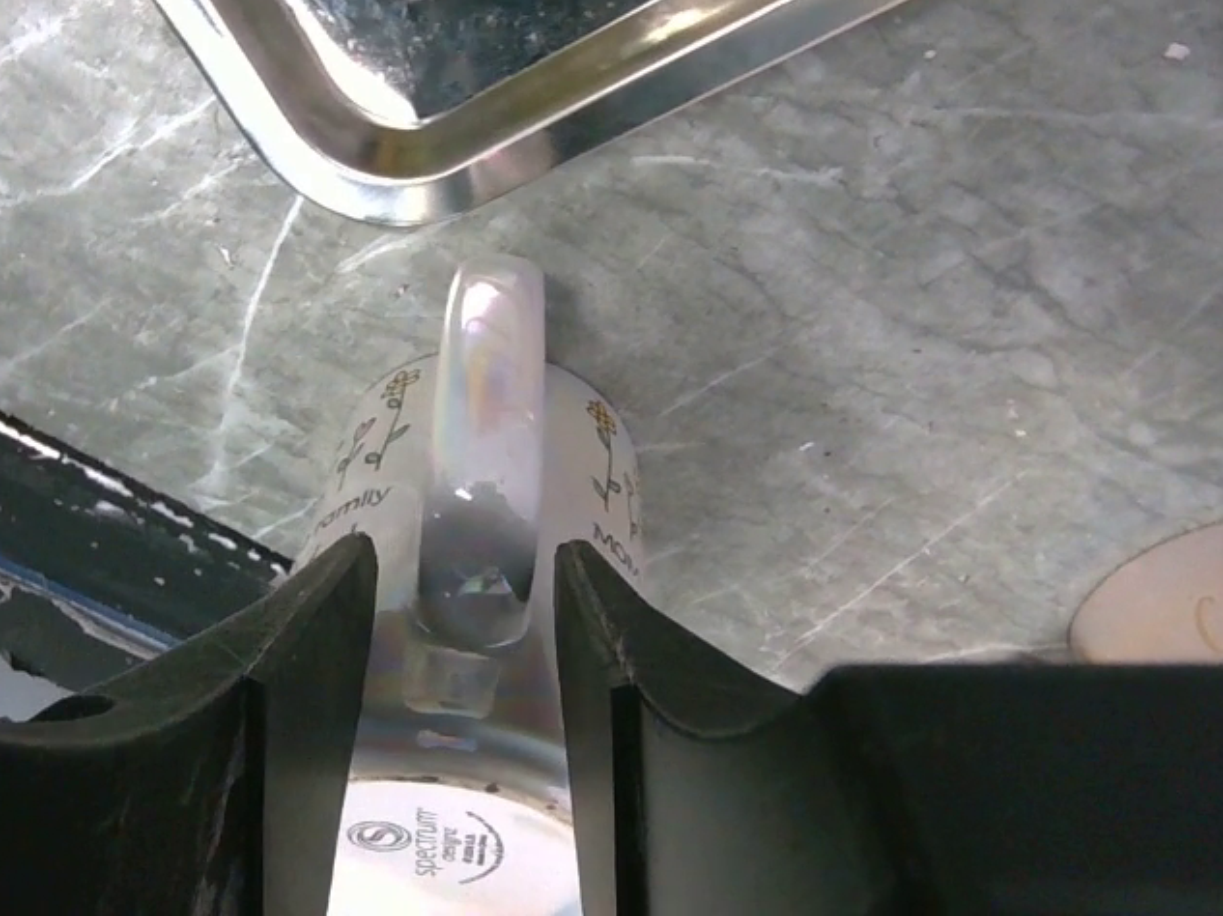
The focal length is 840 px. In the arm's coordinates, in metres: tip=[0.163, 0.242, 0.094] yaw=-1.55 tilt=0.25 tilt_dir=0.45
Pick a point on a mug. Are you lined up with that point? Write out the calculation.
Mug: pixel (483, 472)
Spot straight below the gripper: (463, 553)
Gap right in the picture ≈ 0.004 m
Gap up in the picture ≈ 0.021 m
Picture right, in the arm's axes = (cos(yaw), sin(yaw)) = (cos(-1.55), sin(-1.55)) = (0.021, -1.000)
Picture up, in the arm's axes = (-sin(yaw), cos(yaw)) = (1.000, 0.021)
Move = gap right · picture right + gap up · picture up = 0.004 · (0.021, -1.000) + 0.021 · (1.000, 0.021) = (0.021, -0.004) m
New position = tip + move = (0.163, 0.242) + (0.021, -0.004) = (0.184, 0.238) m
Distance to move = √(0.021² + (-0.004)²) = 0.021 m
Lined up (within 0.02 m)? 0.021 ≥ 0.02, so no
